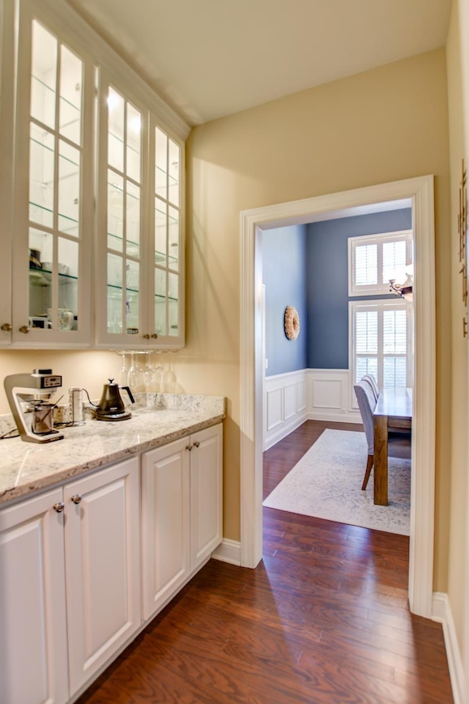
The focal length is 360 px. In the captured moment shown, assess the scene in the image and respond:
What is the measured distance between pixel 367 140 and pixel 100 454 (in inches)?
83.5

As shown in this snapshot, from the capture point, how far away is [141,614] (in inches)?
64.7

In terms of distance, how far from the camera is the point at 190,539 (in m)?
2.04

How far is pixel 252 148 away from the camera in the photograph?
2.33m

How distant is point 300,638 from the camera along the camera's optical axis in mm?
1745

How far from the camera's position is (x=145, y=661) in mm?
1605

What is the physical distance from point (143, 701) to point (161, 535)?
1.94ft

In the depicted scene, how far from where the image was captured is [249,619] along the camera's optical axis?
187cm

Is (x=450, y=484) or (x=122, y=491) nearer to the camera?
(x=122, y=491)

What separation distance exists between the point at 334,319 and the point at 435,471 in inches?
211

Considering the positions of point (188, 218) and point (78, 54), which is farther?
point (188, 218)

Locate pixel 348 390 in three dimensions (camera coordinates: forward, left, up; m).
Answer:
(6.70, -2.10, -0.71)

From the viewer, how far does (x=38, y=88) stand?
4.97 ft

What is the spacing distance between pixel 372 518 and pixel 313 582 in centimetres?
102

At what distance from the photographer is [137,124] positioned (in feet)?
6.78

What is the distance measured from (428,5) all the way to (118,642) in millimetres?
3097

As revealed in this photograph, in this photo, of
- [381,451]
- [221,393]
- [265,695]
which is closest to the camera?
[265,695]

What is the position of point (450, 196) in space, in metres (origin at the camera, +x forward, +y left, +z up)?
(1.82, -1.08, 0.78)

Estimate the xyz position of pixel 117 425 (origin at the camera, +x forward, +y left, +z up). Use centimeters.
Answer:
(200, 65, -41)

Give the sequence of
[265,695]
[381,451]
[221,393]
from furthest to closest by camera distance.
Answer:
[381,451] > [221,393] > [265,695]

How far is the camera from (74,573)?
1313mm

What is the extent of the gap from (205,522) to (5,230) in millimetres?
1852
